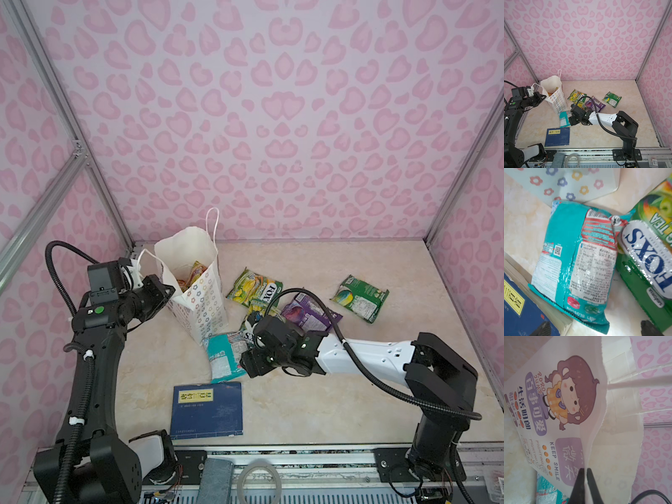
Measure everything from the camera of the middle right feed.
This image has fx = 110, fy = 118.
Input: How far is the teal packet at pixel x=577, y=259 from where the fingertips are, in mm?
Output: 68 millimeters
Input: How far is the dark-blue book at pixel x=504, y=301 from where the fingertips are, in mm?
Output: 185 millimeters
